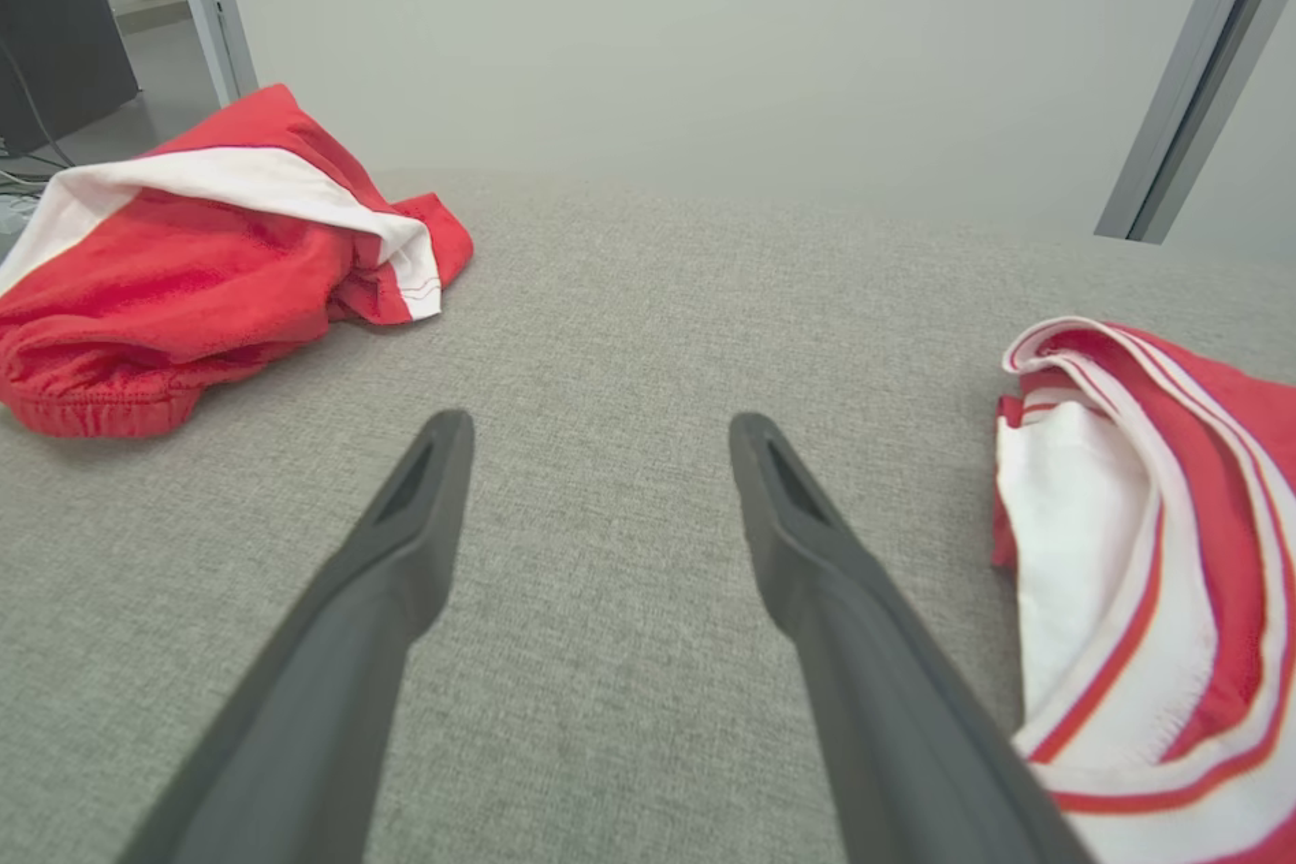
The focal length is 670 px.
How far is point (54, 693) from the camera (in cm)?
17.2
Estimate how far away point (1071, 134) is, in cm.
60.4
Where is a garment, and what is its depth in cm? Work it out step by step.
Position in the image: (201, 249)
Edge pixels: (148, 153), (245, 376)
Apparent span = √((245 − 148)² + (376 − 153)²) = 243 px
Physical span ≈ 9.6 cm
Distance from the camera = focal length × physical span ÷ apparent span = 670 × 9.6 ÷ 243 = 26.5 cm
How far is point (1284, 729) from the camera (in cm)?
13.0
